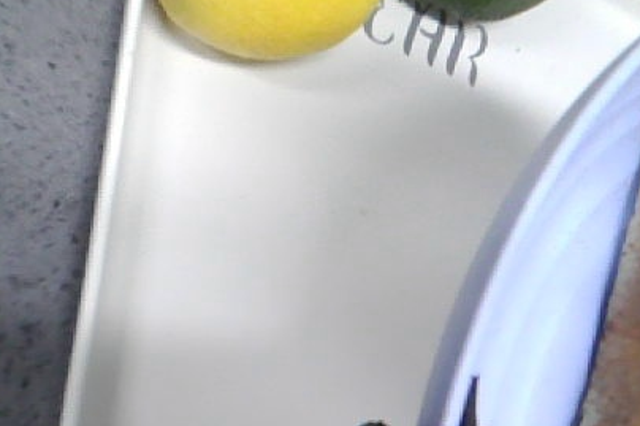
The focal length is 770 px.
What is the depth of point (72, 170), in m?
0.212
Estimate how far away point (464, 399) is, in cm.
11.2
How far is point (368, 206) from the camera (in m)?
0.272
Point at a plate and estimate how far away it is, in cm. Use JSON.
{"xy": [293, 213], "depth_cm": 25.2}
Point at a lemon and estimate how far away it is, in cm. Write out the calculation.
Pixel: (255, 8)
Edge pixels: (165, 10), (371, 10)
Size in the image = 371 - 165 = 206 px
Actual size ≈ 6.0 cm
Distance from the camera = focal length * actual size / size in the image = 770 * 6.0 / 206 = 22.4 cm
